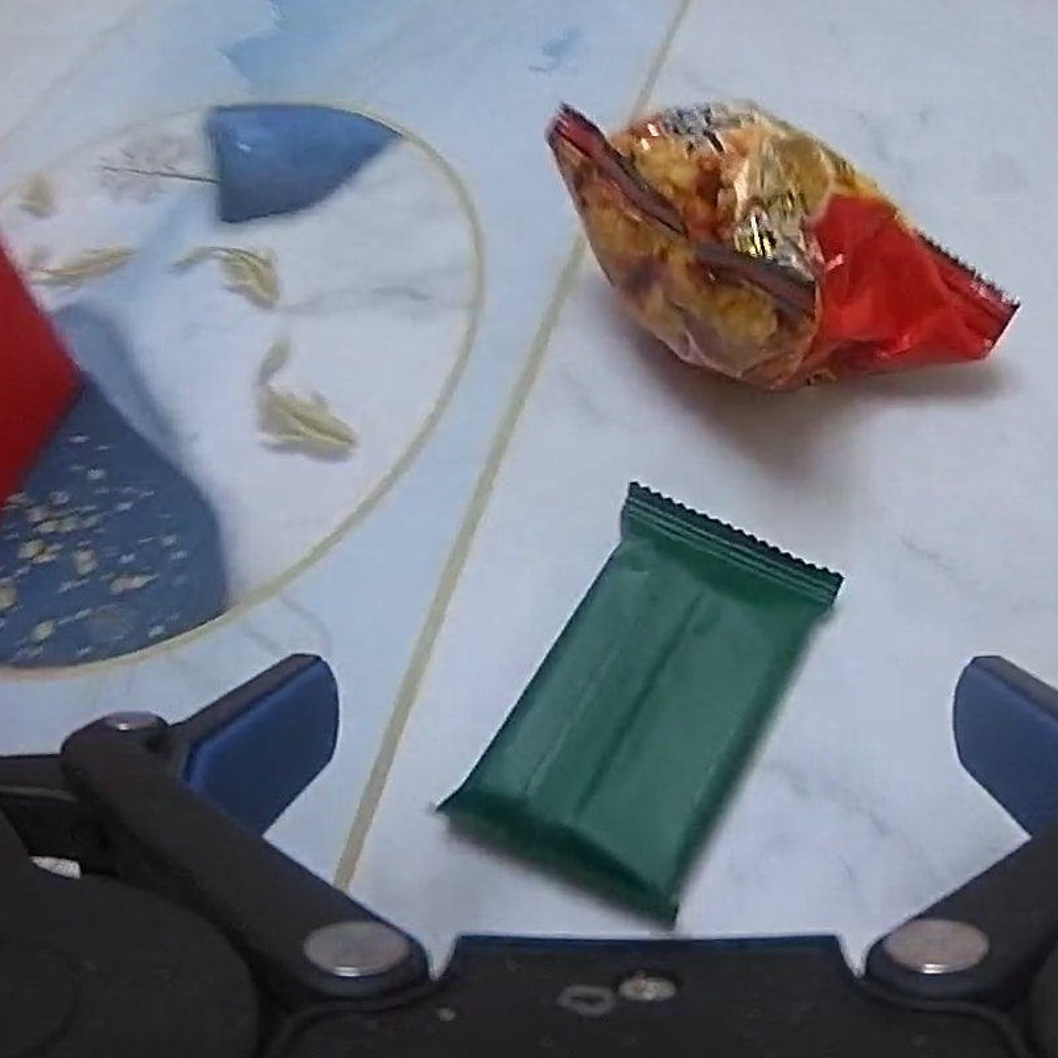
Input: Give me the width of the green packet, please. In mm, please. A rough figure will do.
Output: 48
